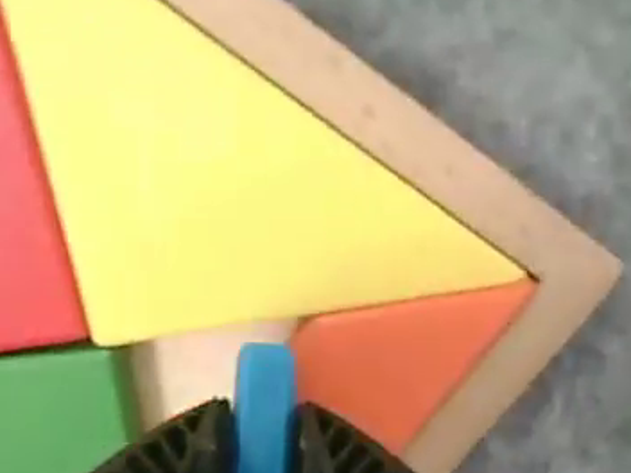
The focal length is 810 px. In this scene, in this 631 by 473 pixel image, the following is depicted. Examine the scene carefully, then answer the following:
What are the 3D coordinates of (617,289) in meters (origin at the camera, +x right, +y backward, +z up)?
(0.051, -0.137, -0.009)

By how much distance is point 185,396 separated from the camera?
0.138 meters

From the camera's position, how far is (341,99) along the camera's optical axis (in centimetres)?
11.9

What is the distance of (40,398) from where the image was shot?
0.127 meters

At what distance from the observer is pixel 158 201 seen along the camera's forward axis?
121 mm

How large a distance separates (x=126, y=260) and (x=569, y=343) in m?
0.076

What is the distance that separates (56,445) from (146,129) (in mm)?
54

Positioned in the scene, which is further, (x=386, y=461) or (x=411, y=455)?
(x=411, y=455)

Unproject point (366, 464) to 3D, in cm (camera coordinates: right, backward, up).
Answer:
(0.7, -10.8, -3.1)

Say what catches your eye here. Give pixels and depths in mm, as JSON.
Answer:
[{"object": "tray", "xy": [542, 319], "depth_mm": 128}]

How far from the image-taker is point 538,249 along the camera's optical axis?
0.411ft

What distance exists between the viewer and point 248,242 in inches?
4.84

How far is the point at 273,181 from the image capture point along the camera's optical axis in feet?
0.397

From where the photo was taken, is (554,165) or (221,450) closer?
(221,450)

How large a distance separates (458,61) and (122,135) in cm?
5.2

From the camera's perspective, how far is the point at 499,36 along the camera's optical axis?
127mm

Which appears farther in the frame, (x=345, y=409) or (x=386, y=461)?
(x=345, y=409)
